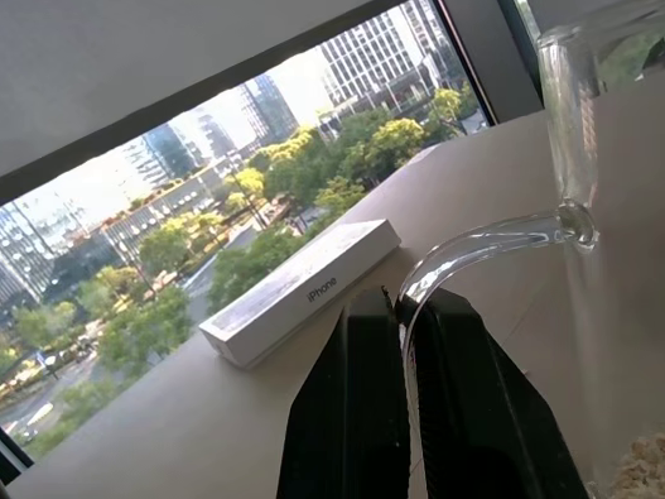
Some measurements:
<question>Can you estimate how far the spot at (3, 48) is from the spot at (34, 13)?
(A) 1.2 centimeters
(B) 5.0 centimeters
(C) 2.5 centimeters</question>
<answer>B</answer>
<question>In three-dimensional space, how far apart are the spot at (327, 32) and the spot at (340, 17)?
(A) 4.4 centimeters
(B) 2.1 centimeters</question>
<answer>A</answer>
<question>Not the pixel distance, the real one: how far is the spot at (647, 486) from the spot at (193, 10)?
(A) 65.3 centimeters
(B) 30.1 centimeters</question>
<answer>A</answer>
